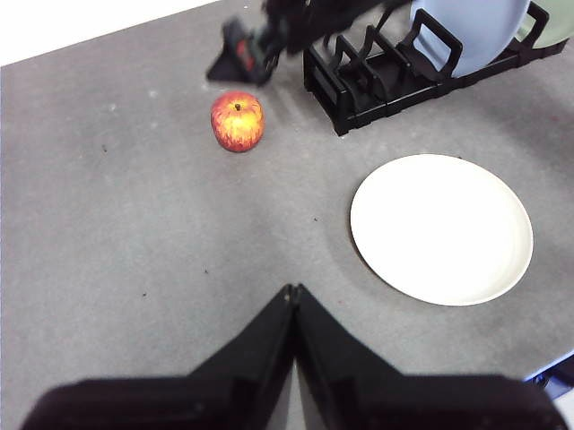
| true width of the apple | 69 millimetres |
